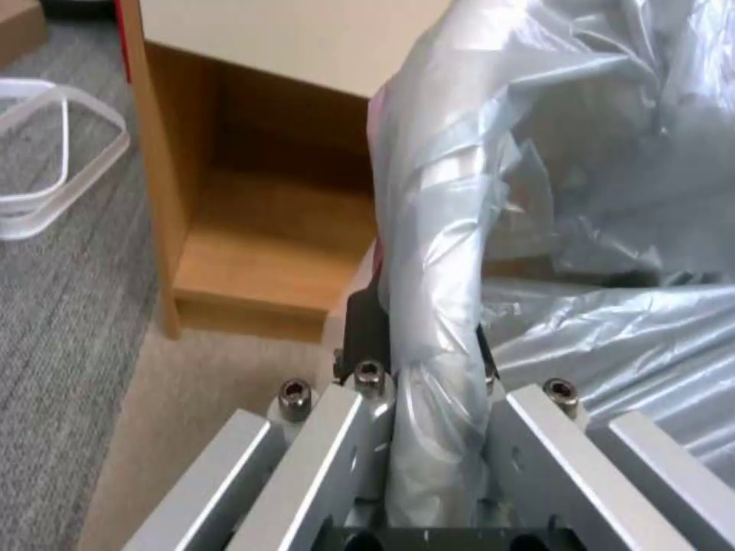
Distance of the spot at pixel <13, 393> from the lens? In m, please. Just the number.
Answer: 0.386
Give me the range from the camera to the spot at pixel <394, 468>. In m, please. Just the number.
Answer: 0.091
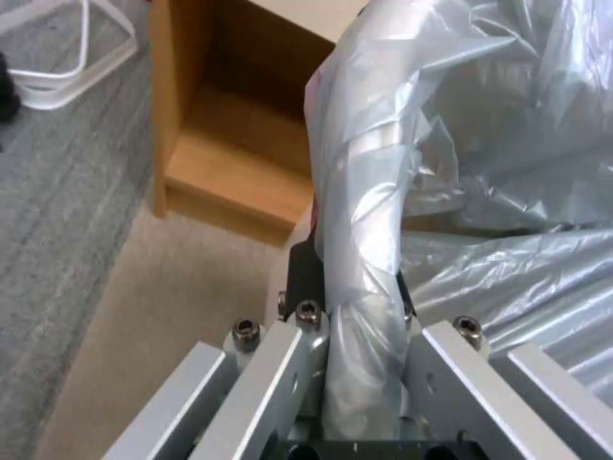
Distance of the spot at pixel <336, 374> from the lens? In m, please. Just the number.
Answer: 0.092
Give me the range from the camera to the spot at pixel <215, 285>. In m, please. Just the number.
Answer: 0.454
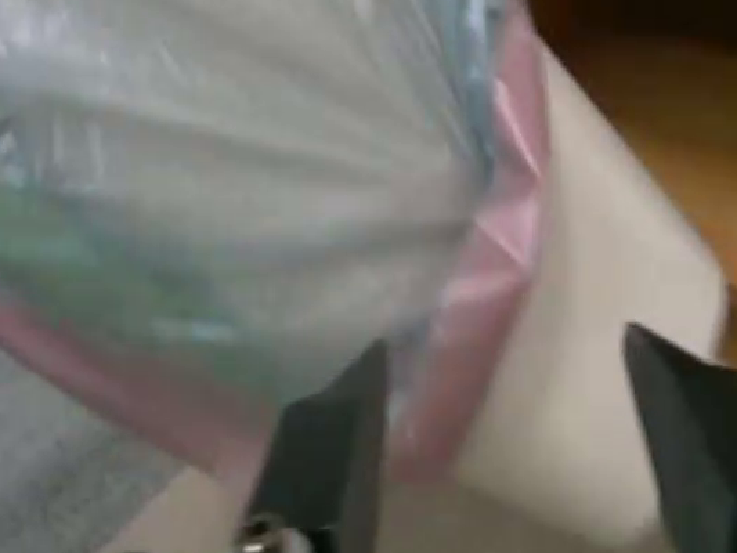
Distance of the spot at pixel <455, 506> from the lens? In m, please. Just the number.
Answer: 0.468
Give me the range from the camera to the spot at pixel <646, 552>. In m, please. Just the number.
Answer: 0.389
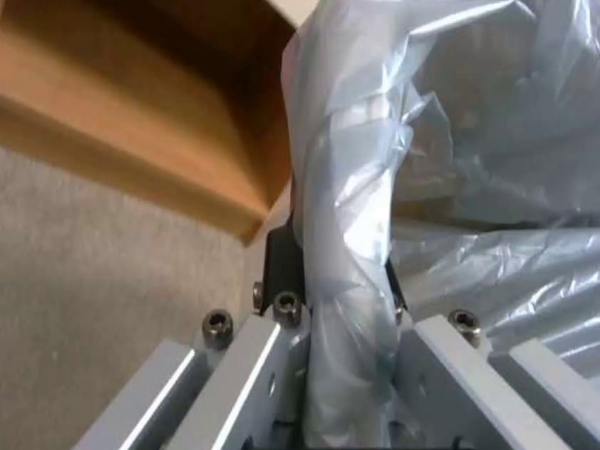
Distance of the spot at pixel <456, 425> from the lens? In m, please. Just the number.
Answer: 0.076
Give me the range from the camera to the spot at pixel <263, 53>. In m, please. Just the number.
Answer: 0.681
